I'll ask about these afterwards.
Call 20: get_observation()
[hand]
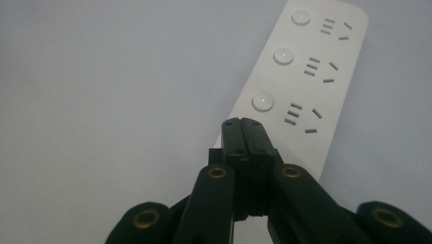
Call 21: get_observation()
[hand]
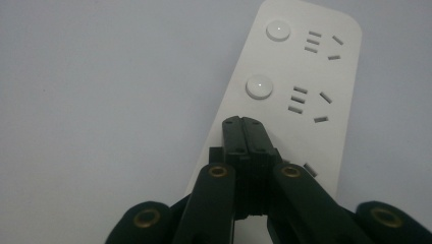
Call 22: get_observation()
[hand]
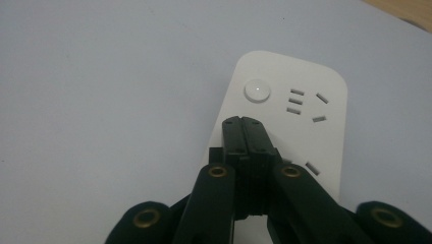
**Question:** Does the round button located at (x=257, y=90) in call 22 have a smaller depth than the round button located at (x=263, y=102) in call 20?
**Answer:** yes

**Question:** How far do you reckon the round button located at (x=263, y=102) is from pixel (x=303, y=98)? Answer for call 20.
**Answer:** 0.028 m

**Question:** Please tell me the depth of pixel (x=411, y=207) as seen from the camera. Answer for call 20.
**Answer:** 0.153 m

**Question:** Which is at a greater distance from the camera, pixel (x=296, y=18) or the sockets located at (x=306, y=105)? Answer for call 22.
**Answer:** pixel (x=296, y=18)

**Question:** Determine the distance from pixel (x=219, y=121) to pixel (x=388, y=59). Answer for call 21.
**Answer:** 0.159 m

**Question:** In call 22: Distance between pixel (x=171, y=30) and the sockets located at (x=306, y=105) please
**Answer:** 0.131 m

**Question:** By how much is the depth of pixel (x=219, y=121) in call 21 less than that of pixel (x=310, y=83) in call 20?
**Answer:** 0.055 m

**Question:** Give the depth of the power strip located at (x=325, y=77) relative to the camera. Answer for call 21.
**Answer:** 0.128 m

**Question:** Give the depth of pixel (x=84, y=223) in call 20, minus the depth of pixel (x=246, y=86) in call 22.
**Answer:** 0.030 m

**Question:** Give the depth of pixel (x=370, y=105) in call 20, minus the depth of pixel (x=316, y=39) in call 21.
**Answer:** 0.047 m

